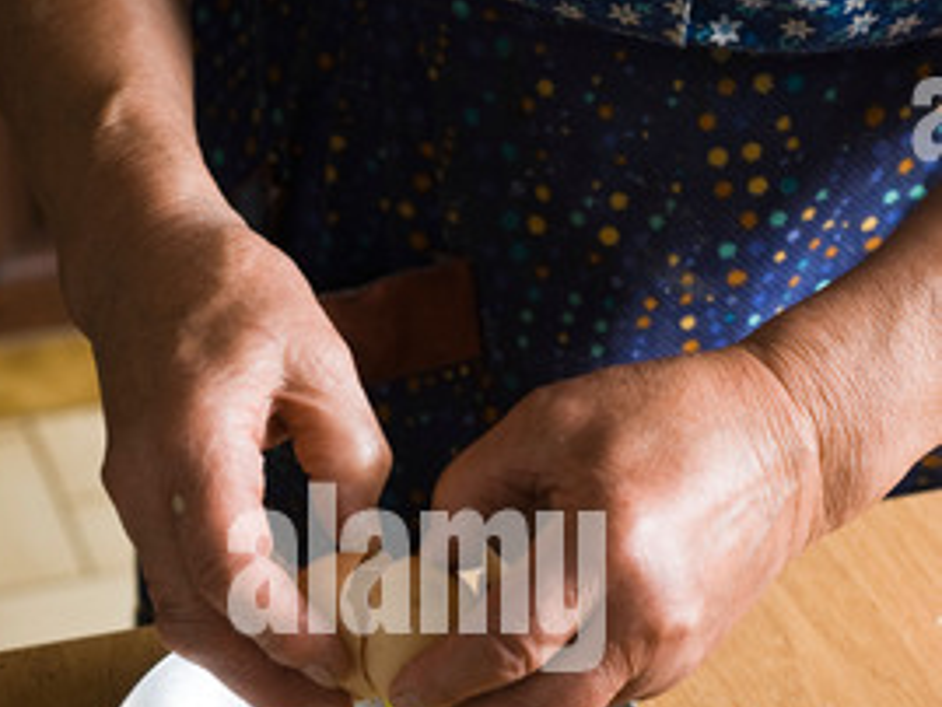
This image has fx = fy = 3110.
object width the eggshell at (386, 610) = 42 millimeters
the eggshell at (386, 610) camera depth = 752 millimeters
